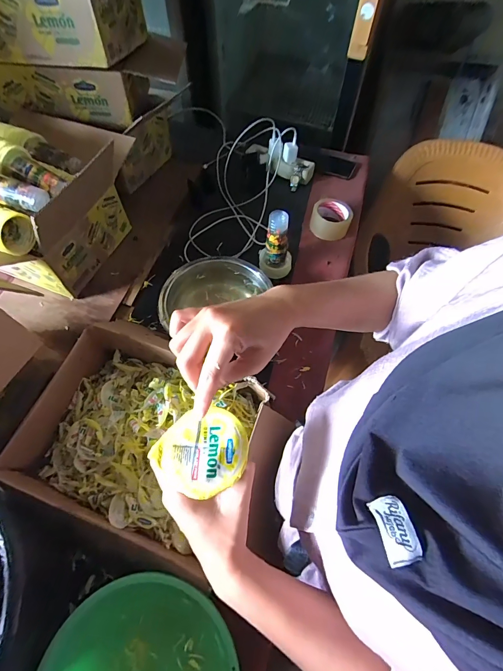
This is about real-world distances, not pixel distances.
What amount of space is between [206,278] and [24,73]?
2.018 feet

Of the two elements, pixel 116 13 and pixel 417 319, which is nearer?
pixel 417 319

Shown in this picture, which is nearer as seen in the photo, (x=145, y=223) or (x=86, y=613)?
(x=86, y=613)

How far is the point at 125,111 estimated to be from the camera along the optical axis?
80.5 centimetres

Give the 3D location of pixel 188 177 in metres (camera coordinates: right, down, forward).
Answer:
(-0.165, -0.414, 0.872)

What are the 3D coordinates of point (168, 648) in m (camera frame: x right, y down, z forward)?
(-0.109, 0.412, 0.436)

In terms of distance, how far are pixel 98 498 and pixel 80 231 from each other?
50.5 centimetres

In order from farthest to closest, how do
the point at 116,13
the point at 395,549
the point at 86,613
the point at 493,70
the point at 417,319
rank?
1. the point at 493,70
2. the point at 116,13
3. the point at 86,613
4. the point at 417,319
5. the point at 395,549

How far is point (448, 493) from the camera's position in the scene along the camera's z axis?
0.624 feet

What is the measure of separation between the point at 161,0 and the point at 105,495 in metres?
1.260

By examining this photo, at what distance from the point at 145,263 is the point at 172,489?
0.618m

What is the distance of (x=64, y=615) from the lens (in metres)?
0.458

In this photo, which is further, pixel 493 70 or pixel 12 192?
pixel 493 70

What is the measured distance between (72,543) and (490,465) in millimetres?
554

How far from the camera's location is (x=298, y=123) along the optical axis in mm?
1157

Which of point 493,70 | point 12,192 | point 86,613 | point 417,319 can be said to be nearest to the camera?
point 417,319

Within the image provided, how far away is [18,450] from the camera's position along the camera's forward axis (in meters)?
0.500

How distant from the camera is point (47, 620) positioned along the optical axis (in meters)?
0.445

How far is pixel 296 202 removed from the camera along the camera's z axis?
91.8 centimetres

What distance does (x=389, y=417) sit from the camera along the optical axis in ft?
0.767

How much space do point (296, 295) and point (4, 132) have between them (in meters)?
0.780

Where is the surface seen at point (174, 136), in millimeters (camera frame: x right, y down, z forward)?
(-265, -683, 1135)

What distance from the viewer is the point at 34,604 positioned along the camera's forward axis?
17.49 inches
